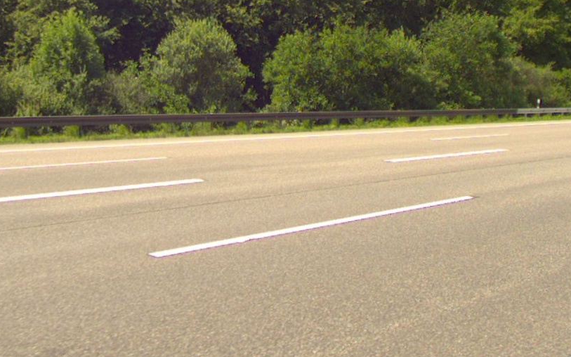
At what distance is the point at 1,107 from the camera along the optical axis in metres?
25.3

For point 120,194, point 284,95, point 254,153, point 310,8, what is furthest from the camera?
point 310,8

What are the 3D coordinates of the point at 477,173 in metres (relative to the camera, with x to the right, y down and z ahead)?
(3.64, -0.14, 14.26)

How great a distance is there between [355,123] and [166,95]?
9117mm

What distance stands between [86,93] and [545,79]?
45.9 m

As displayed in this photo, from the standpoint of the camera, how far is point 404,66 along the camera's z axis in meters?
46.7

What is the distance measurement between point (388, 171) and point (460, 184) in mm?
2151

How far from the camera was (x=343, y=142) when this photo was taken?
21957 mm

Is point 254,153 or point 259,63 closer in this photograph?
point 254,153

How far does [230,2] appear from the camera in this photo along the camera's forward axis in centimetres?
4707

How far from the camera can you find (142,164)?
14440 millimetres

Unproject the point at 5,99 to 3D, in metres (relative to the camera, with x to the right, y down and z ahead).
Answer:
(-10.63, -2.82, 25.27)

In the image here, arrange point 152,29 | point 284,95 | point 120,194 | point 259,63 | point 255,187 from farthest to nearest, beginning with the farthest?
point 259,63 > point 152,29 > point 284,95 > point 255,187 > point 120,194

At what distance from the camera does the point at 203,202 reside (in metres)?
9.61

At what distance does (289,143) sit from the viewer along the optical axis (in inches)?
840

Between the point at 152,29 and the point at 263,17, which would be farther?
the point at 263,17

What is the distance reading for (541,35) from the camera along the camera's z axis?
67.5 m

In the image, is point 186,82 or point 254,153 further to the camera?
point 186,82

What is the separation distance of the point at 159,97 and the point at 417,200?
70.5 ft

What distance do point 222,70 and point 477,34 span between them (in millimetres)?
22234

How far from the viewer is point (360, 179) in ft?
41.6

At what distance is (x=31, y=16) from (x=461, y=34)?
30.3m

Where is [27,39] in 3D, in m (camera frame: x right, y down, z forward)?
(-13.68, -7.05, 35.13)
